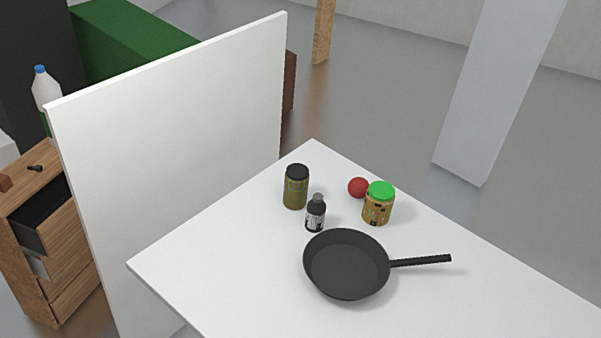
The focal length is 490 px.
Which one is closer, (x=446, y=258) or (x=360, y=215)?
(x=446, y=258)

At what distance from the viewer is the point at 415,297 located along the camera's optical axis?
1294 mm

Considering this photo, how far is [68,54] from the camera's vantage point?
2.58 meters

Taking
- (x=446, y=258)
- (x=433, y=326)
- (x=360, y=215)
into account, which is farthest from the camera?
(x=360, y=215)

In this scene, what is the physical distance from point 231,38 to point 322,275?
0.73 metres

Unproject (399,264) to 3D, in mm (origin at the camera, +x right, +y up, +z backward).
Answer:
(269, -259, -1317)

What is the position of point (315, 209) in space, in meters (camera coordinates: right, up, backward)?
(0.043, -0.114, -1.378)

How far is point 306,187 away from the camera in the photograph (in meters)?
1.45

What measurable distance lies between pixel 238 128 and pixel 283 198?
1.120ft

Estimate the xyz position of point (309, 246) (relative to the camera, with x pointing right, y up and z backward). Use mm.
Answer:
(26, -215, -1353)

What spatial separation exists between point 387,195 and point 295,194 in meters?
0.27

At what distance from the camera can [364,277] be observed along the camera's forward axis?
132.6 centimetres

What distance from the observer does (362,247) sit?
1.40 m

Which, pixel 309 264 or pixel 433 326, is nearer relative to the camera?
pixel 433 326

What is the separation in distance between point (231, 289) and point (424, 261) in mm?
522

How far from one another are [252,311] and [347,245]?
13.47 inches

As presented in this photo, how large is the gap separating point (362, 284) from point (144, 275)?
577 millimetres

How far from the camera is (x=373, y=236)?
1445 millimetres

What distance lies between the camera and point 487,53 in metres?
2.44

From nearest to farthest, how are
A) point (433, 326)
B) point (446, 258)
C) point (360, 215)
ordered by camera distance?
point (433, 326), point (446, 258), point (360, 215)

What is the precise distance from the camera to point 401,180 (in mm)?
2854

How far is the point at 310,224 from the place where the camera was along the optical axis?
141.8 centimetres
